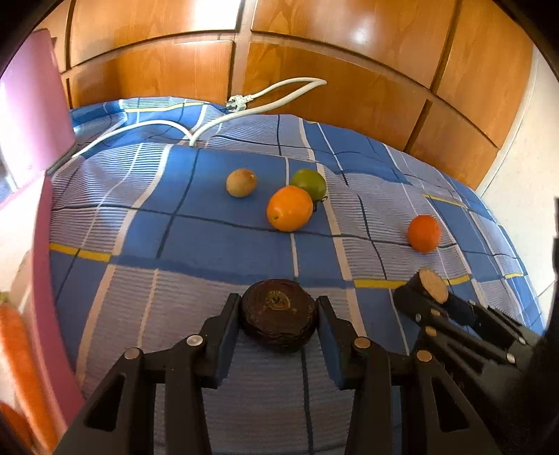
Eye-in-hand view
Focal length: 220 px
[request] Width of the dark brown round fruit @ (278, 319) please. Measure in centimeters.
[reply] Best guess: 4.1 cm.
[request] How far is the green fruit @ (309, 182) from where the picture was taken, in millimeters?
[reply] Estimated at 181 mm.
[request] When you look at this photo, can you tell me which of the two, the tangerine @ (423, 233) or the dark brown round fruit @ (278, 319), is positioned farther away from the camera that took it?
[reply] That would be the tangerine.
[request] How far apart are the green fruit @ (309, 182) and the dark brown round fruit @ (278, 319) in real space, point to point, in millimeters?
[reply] roughly 124 mm
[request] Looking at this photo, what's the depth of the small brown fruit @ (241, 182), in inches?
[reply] Around 6.9 in.
